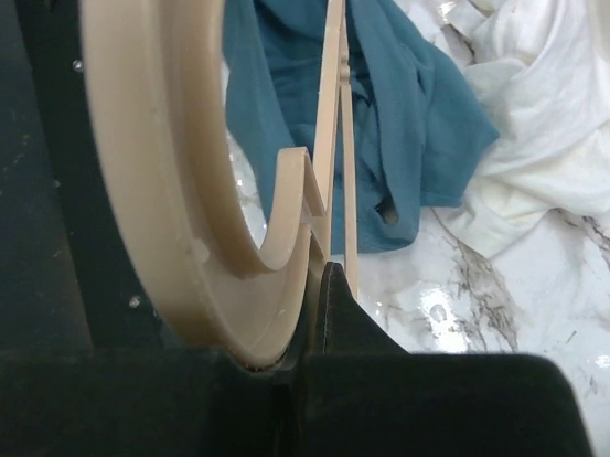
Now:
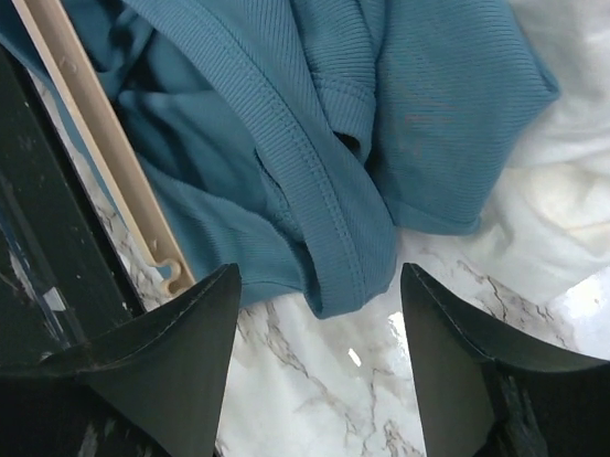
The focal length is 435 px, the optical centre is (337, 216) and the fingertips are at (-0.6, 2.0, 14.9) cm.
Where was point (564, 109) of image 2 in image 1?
[500, 145]
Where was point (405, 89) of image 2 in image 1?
[435, 132]
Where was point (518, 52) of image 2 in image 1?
[483, 117]
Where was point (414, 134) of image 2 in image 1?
[437, 152]
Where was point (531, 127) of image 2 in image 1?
[486, 153]
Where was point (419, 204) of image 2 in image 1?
[435, 190]
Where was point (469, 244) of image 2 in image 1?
[451, 222]
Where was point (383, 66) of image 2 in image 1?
[425, 121]
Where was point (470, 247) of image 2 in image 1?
[452, 224]
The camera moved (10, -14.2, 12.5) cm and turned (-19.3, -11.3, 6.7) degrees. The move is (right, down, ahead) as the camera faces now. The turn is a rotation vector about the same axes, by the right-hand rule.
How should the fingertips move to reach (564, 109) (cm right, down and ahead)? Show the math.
Same point in image 1: (500, 145)
Lens distortion: small
With the camera's turn undone = (500, 145) rotated by (19.3, 11.3, -6.7) degrees = (618, -70)
Disparity in y = -70 - 109 = -179 px
Pixels from centre = -70 - 216 = -286 px
Depth = (focal length * move down - pixels from centre * move ahead) / disparity = (435 * (-14.2) - (-286) * 12.5) / (-179) = (-6177 - (-3575)) / (-179) = -2602 / (-179) = 14.5 cm
Right of the camera = (x - centre x) * depth / focal length = (564 - 337) * 14.5 / 435 = 7.6 cm
Down from the camera = (y - centre y) * depth / focal length = (109 - 216) * 14.5 / 435 = -3.6 cm
Offset = (right, down, depth) - fingertips = (7.6, -3.6, 14.5) - (-0.6, 2.0, 14.9) = (8.2, -5.6, -0.4) cm
Between the fingers? no
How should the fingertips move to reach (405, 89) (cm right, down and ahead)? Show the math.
Same point in image 1: (435, 132)
Lens distortion: small
With the camera's turn undone = (435, 132) rotated by (19.3, 11.3, -6.7) degrees = (531, -71)
Disparity in y = -71 - 89 = -160 px
Pixels from centre = -71 - 216 = -287 px
Depth = (focal length * move down - pixels from centre * move ahead) / disparity = (435 * (-14.2) - (-287) * 12.5) / (-160) = (-6177 - (-3587.5)) / (-160) = -2589.5 / (-160) = 16.2 cm
Right of the camera = (x - centre x) * depth / focal length = (405 - 337) * 16.2 / 435 = 2.5 cm
Down from the camera = (y - centre y) * depth / focal length = (89 - 216) * 16.2 / 435 = -4.7 cm
Offset = (right, down, depth) - fingertips = (2.5, -4.7, 16.2) - (-0.6, 2.0, 14.9) = (3.1, -6.7, 1.3) cm
Between the fingers? no
